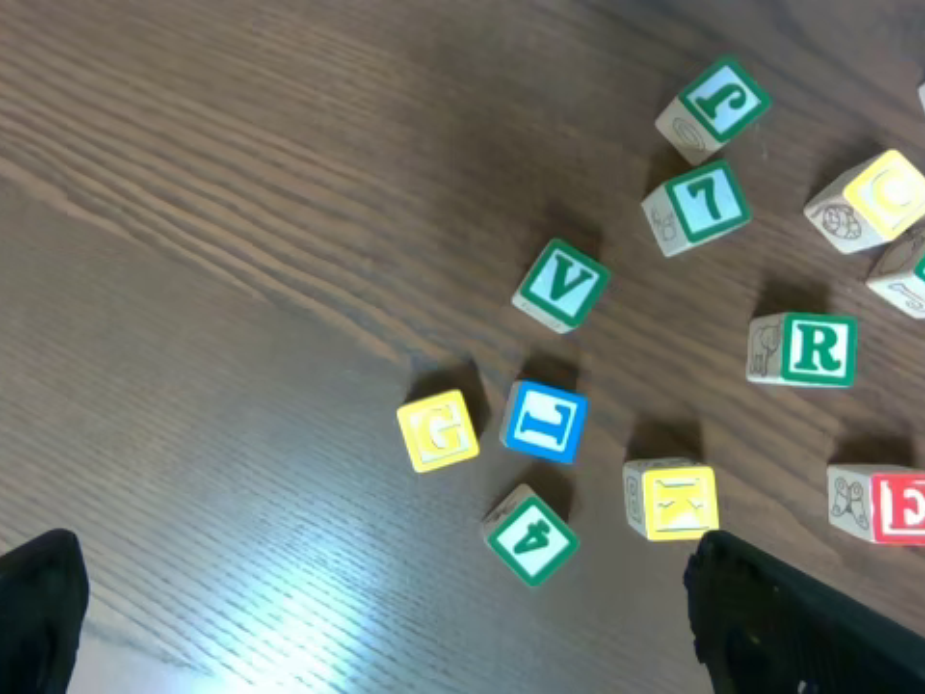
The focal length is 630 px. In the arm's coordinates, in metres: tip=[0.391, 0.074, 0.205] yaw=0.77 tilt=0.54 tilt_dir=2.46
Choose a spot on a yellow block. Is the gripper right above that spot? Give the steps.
Yellow block: at (438, 430)
Spot straight below the gripper: (406, 456)
Offset right in the image ≈ 0.015 m
Offset up in the image ≈ 0.011 m
Image right, in the arm's axes = (cos(yaw), sin(yaw)) = (cos(0.77), sin(0.77)) = (0.718, 0.696)
Image up, in the arm's axes = (-sin(yaw), cos(yaw)) = (-0.696, 0.718)
Move = offset right · image right + offset up · image up = 0.015 · (0.718, 0.696) + 0.011 · (-0.696, 0.718) = (0.003, 0.018) m
Target = tip + move = (0.391, 0.074) + (0.003, 0.018) = (0.394, 0.092) m
Length of the move = √(0.003² + 0.018²) = 0.018 m
Lined up (within 0.02 m)? 0.018 < 0.02, so yes
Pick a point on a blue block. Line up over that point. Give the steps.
Blue block: at (544, 421)
Spot straight below the gripper: (406, 456)
Offset right in the image ≈ 0.060 m
Offset up in the image ≈ 0.016 m
Image right, in the arm's axes = (cos(yaw), sin(yaw)) = (cos(0.77), sin(0.77)) = (0.718, 0.696)
Image up, in the arm's axes = (-sin(yaw), cos(yaw)) = (-0.696, 0.718)
Move = offset right · image right + offset up · image up = 0.060 · (0.718, 0.696) + 0.016 · (-0.696, 0.718) = (0.032, 0.053) m
Target = tip + move = (0.391, 0.074) + (0.032, 0.053) = (0.423, 0.127) m
Length of the move = √(0.032² + 0.053²) = 0.062 m
Already lined up (within 0.02 m)? 0.062 ≥ 0.02, so no
